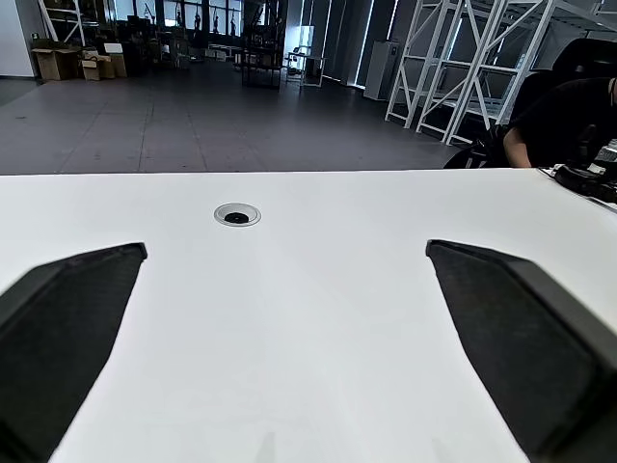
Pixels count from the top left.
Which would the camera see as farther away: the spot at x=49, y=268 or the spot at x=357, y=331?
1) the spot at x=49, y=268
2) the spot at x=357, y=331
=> 2) the spot at x=357, y=331
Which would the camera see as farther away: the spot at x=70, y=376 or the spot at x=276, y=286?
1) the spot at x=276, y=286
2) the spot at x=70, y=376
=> 1) the spot at x=276, y=286
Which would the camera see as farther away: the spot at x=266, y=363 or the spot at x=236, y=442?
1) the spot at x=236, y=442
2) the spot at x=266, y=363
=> 2) the spot at x=266, y=363
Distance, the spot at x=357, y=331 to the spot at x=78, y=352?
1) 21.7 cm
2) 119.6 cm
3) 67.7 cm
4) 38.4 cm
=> 1) 21.7 cm
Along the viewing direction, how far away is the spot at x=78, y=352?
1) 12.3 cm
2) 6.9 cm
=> 2) 6.9 cm
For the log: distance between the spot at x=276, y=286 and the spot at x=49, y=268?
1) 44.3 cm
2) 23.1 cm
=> 2) 23.1 cm
